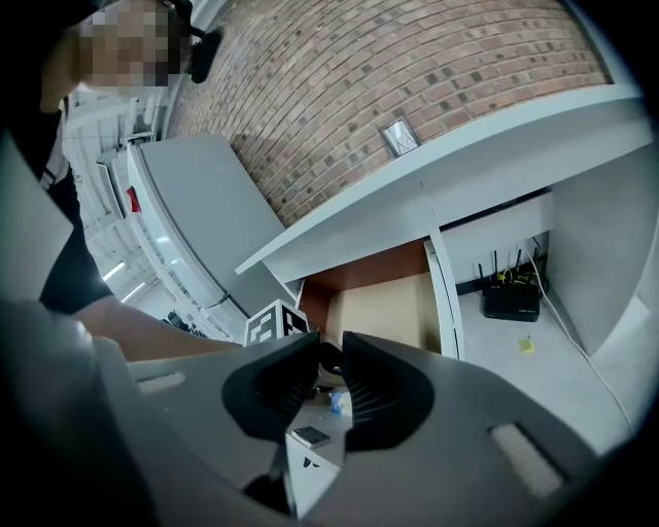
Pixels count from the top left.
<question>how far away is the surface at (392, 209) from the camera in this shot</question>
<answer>16.6 centimeters.</answer>
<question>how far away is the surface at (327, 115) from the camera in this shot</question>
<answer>55.3 centimeters.</answer>
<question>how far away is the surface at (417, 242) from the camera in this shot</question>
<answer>21.5 centimeters.</answer>
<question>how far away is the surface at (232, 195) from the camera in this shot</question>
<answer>69.4 centimeters.</answer>
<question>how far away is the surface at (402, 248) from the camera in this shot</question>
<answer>23.4 centimeters.</answer>
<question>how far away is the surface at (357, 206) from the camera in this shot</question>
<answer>17.9 centimeters.</answer>
